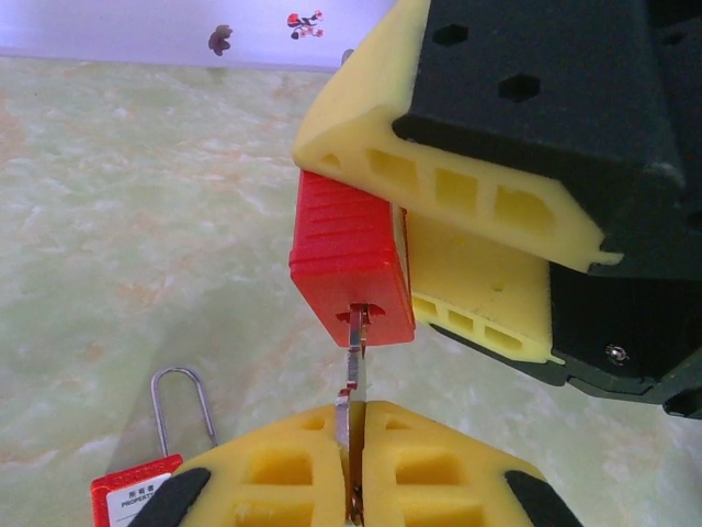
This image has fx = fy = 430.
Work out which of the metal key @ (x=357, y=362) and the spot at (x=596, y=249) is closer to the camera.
spot at (x=596, y=249)

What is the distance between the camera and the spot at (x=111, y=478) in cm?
19.3

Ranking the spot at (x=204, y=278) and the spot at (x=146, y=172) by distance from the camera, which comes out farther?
spot at (x=146, y=172)

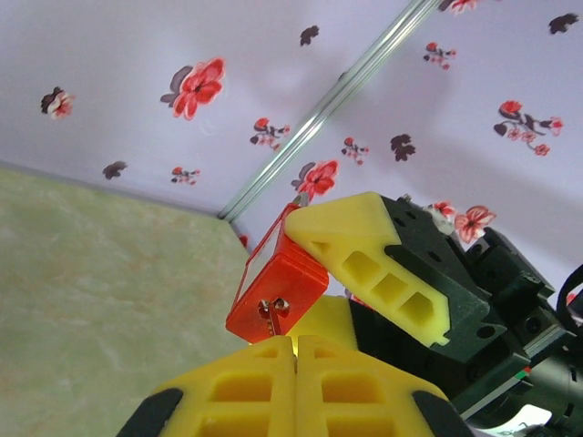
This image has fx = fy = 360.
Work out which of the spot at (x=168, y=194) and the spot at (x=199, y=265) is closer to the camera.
spot at (x=199, y=265)

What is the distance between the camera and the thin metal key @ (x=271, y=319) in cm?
12.3

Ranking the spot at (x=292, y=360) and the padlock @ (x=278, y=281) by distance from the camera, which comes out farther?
padlock @ (x=278, y=281)

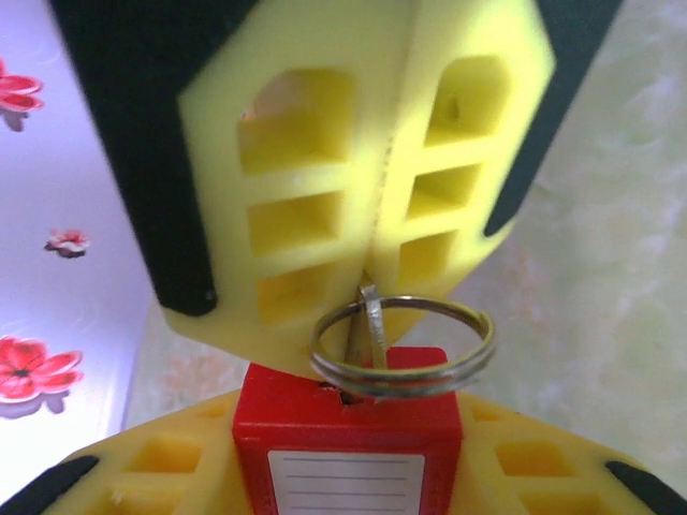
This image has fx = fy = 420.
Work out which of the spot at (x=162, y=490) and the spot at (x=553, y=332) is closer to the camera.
spot at (x=162, y=490)

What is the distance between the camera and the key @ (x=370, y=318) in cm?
6.0

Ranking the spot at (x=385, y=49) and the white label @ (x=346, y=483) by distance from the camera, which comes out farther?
white label @ (x=346, y=483)

